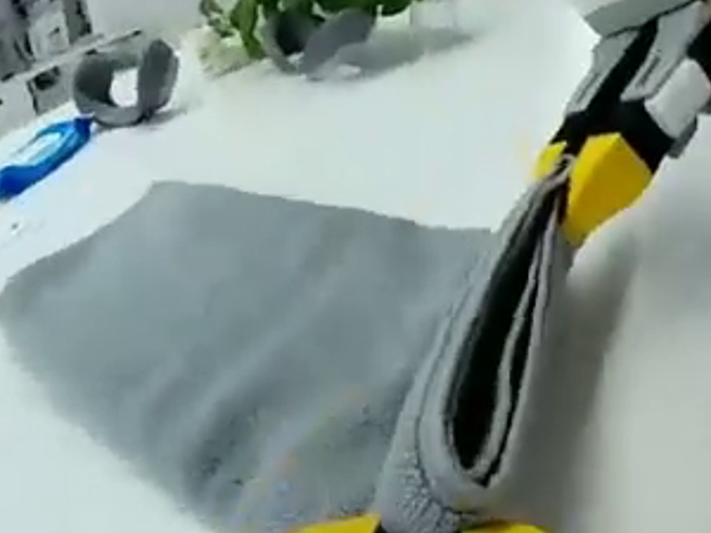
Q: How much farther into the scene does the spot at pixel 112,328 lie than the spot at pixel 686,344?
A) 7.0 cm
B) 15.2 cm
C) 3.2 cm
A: A)
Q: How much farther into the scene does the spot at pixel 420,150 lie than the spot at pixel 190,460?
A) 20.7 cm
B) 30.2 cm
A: A)
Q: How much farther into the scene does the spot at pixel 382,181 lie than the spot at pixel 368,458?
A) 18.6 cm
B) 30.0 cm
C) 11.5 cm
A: A)
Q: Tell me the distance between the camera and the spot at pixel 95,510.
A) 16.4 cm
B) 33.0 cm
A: A)
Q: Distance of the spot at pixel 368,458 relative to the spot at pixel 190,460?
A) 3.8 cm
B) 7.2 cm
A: B)
